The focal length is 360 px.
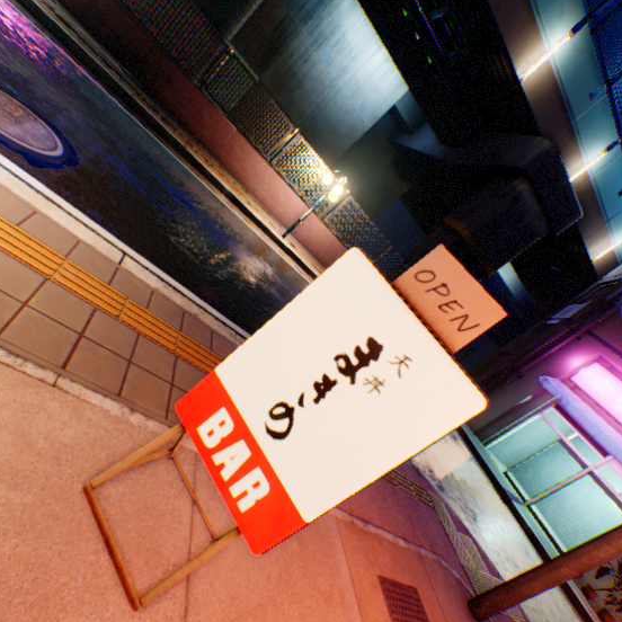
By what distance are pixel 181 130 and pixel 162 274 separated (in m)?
7.29

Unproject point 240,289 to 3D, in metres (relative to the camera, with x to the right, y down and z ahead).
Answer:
(-1.13, -0.35, 5.70)

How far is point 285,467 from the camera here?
1.53 metres

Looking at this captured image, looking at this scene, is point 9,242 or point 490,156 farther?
point 490,156

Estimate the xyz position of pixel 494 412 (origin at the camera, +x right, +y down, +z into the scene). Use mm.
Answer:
(7320, 4104, 14651)

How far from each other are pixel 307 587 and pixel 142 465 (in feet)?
4.50

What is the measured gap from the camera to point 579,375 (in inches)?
533

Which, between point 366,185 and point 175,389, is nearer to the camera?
point 175,389

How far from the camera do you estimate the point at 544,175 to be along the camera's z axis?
1462 centimetres

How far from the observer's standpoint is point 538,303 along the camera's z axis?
26.0m

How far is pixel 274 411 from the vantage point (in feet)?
5.17

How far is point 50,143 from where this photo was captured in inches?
159

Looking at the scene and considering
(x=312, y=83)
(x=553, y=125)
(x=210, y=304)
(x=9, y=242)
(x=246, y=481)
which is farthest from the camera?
(x=312, y=83)

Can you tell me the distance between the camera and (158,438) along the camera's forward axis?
177 centimetres

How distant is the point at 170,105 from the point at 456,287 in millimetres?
10670

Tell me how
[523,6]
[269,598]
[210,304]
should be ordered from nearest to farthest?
[269,598] < [210,304] < [523,6]

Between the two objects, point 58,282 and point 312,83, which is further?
point 312,83

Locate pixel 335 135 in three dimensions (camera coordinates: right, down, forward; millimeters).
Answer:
(1370, -10221, 21321)

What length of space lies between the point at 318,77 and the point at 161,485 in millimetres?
22195

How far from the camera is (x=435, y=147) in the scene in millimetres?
19541

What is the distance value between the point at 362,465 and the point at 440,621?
314 cm

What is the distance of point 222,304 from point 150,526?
3.23m

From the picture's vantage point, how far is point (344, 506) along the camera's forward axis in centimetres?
337
